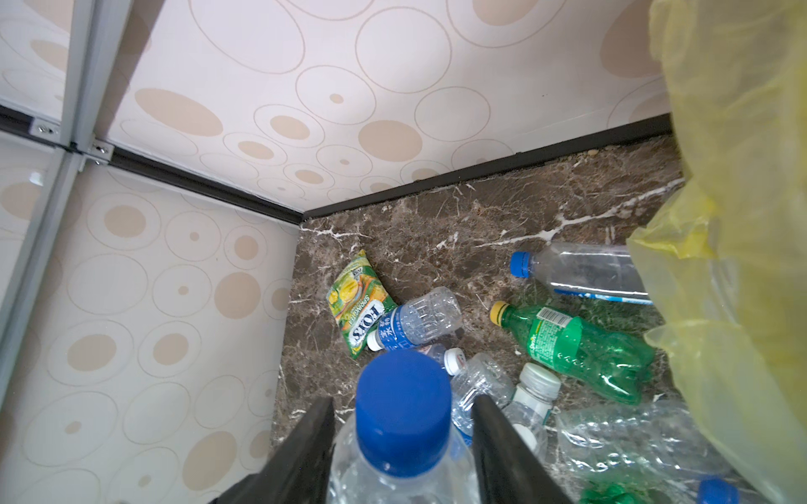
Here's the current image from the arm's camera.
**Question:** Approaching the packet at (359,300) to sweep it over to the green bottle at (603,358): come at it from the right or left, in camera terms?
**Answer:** left

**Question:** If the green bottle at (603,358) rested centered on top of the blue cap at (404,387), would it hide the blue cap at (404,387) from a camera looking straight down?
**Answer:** yes

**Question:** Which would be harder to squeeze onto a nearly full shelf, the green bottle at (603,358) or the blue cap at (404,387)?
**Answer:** the green bottle

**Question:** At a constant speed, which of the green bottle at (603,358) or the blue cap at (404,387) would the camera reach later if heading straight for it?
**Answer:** the green bottle

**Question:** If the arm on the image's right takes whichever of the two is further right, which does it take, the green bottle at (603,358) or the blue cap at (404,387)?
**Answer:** the green bottle

